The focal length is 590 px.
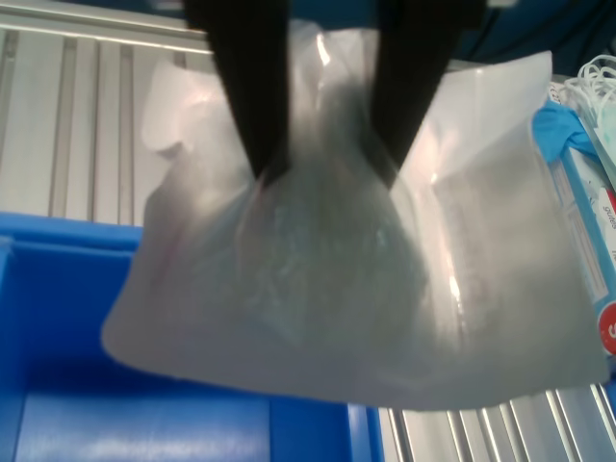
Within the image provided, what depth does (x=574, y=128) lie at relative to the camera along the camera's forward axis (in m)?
0.45

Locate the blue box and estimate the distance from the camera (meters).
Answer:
(116, 386), 0.317 meters

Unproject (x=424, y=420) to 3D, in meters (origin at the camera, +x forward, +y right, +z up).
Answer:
(0.365, 0.072, -0.121)

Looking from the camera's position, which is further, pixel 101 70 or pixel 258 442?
pixel 101 70

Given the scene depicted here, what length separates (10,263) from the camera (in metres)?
0.22

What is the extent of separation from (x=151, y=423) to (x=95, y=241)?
0.13 meters

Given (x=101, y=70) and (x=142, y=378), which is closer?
(x=142, y=378)

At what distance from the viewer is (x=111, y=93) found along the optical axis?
0.43 metres

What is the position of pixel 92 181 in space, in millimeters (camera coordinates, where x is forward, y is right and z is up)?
(384, -140, 28)

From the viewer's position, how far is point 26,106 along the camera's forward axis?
1.308ft

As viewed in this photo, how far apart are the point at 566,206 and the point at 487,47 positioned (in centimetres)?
25.8

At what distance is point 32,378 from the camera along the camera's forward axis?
0.30 metres

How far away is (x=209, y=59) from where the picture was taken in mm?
474

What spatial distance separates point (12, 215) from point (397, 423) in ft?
0.81

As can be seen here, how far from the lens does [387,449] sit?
0.35 metres

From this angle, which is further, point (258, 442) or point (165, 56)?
point (165, 56)

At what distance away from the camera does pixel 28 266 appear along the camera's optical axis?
229mm

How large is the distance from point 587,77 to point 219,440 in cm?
40.3
